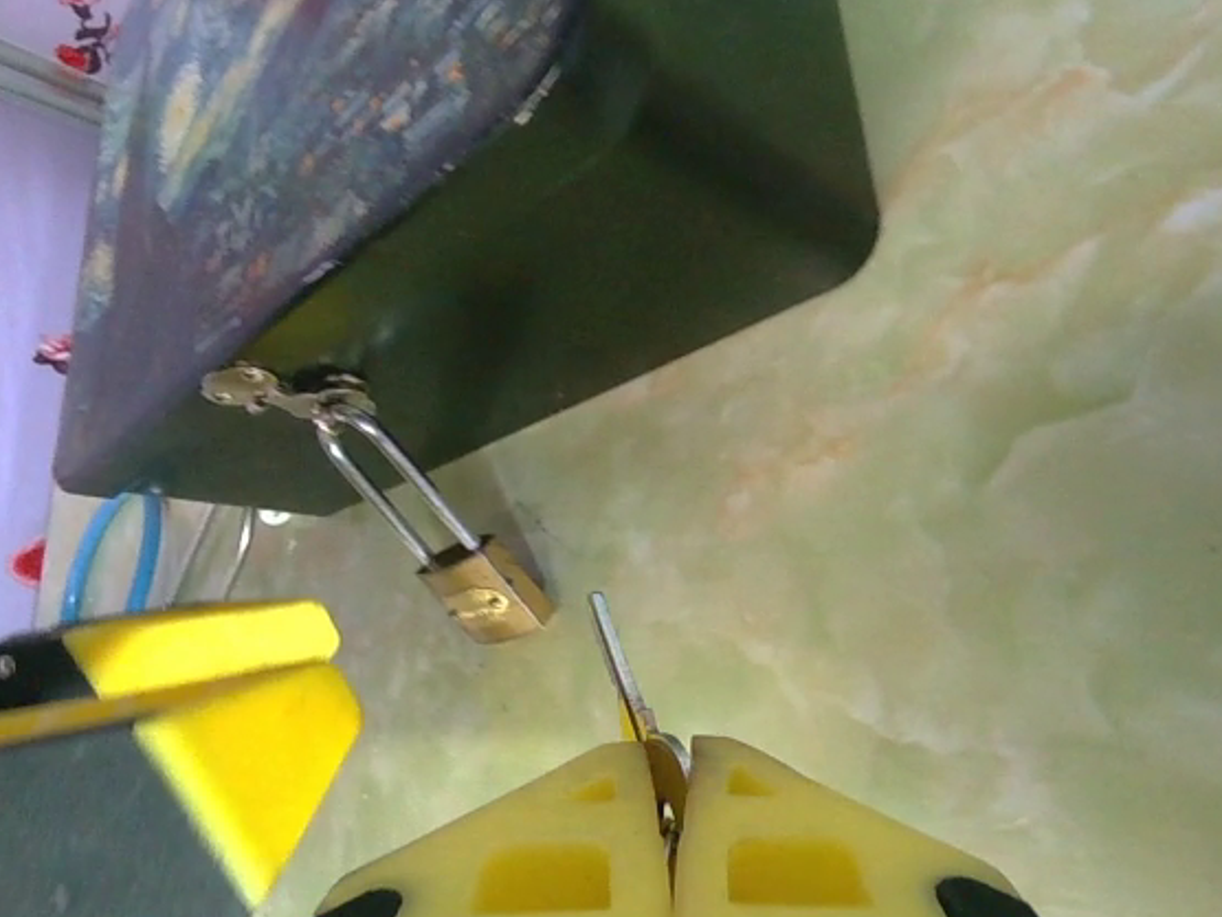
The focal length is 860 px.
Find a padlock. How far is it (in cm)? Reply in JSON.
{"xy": [473, 575], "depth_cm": 21.1}
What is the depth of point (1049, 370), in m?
0.146
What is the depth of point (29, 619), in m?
0.651
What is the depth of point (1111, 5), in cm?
14.9
